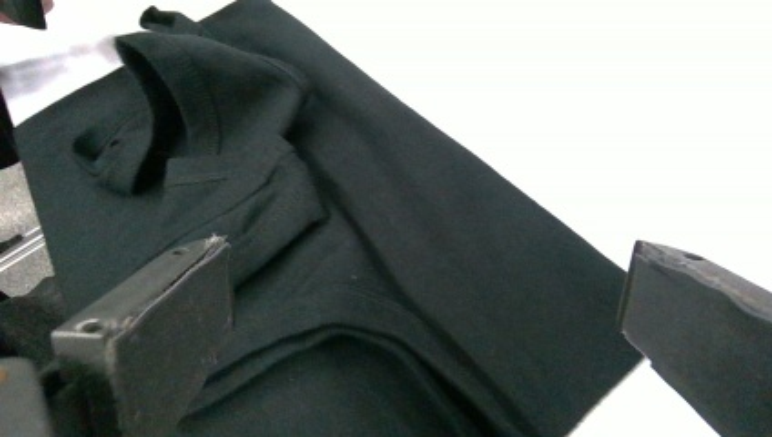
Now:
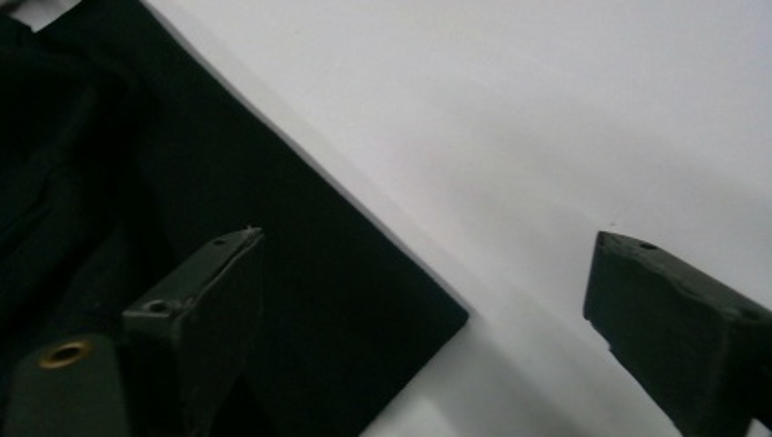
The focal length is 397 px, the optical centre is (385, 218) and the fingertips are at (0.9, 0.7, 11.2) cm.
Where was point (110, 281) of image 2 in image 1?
[350, 259]
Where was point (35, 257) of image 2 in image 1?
[272, 231]
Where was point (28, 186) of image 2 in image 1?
[257, 168]
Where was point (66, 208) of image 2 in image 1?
[299, 191]
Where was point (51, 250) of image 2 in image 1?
[287, 226]
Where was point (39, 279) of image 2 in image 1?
[275, 251]
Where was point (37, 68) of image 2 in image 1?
[255, 65]
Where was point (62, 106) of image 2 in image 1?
[268, 101]
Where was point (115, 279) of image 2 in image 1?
[354, 258]
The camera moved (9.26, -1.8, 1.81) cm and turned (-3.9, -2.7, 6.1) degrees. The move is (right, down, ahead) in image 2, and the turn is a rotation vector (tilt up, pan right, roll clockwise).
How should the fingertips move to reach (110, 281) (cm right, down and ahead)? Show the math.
Same point in image 1: (350, 259)
Lens distortion: small
Without the rotation = (350, 259) rotated by (3.9, 2.7, -6.1) degrees = (372, 234)
Shift in x = 372 − 110 = 262 px
Pixels from centre = 372 − 385 = -13 px
Depth = (focal length × move right − pixels from centre × move ahead) ÷ shift = (397 × 9.26 − (-13) × 1.81) ÷ 262 = (3676.22 − (-23.53)) ÷ 262 = 3699.75 ÷ 262 = 14.1 cm
Right of the camera = (x − centre x) × depth ÷ focal length = (110 − 385) × 14.1 ÷ 397 = -9.8 cm
Down from the camera = (y − centre y) × depth ÷ focal length = (281 − 218) × 14.1 ÷ 397 = 2.2 cm
Offset = (right, down, depth) − fingertips = (-9.8, 2.2, 14.1) − (0.9, 0.7, 11.2) = (-10.7, 1.5, 2.9) cm
Between the fingers? no
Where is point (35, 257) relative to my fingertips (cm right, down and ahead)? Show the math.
Same point in image 1: (272, 231)
Lens distortion: small
Without the rotation = (272, 231) rotated by (3.9, 2.7, -6.1) degrees = (293, 215)
Shift in x = 293 − 35 = 258 px
Pixels from centre = 293 − 385 = -92 px
Depth = (focal length × move right − pixels from centre × move ahead) ÷ shift = (397 × 9.26 − (-92) × 1.81) ÷ 258 = (3676.22 − (-166.52)) ÷ 258 = 3842.74 ÷ 258 = 14.9 cm
Right of the camera ≈ -13.3 cm
Down from the camera ≈ 1.5 cm
Offset = (right, down, depth) − fingertips = (-13.3, 1.5, 14.9) − (0.9, 0.7, 11.2) = (-14.2, 0.8, 3.7) cm
Between the fingers? no
